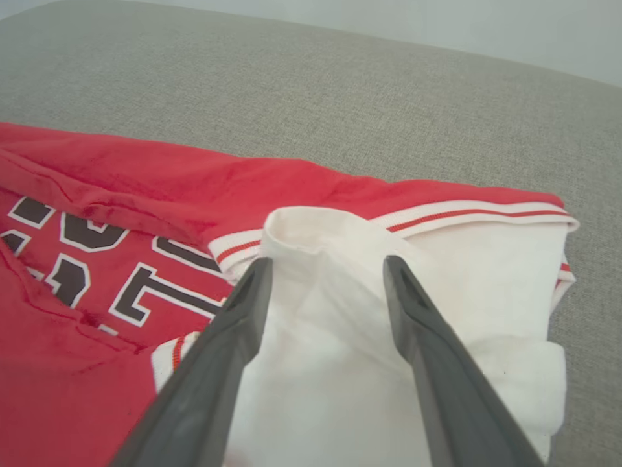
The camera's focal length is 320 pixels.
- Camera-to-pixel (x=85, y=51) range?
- 34 cm
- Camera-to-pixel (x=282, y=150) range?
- 22 cm
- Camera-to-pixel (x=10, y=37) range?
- 39 cm
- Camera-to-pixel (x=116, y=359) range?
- 14 cm
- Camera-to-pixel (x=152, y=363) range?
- 14 cm
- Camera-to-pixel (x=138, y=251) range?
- 18 cm
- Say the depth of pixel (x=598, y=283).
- 14 cm
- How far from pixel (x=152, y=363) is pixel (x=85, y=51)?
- 35 cm
